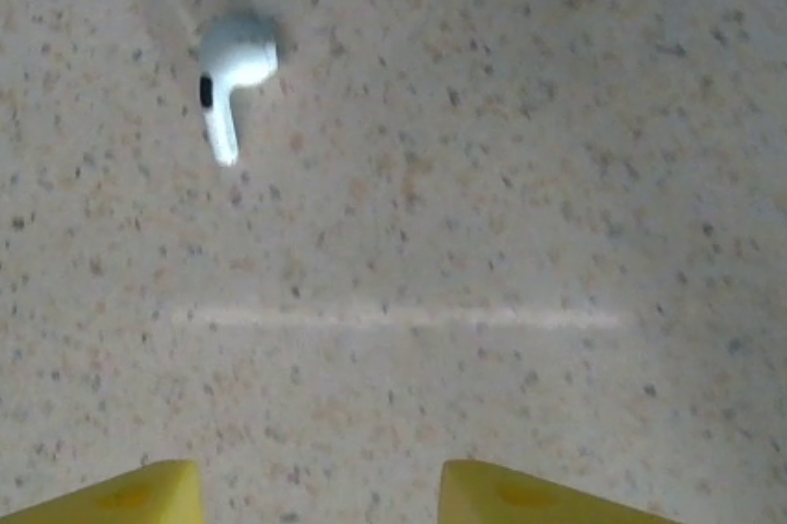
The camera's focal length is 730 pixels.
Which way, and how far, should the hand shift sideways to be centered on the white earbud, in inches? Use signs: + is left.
0.6
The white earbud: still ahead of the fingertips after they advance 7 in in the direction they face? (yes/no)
No.
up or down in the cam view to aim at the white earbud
up
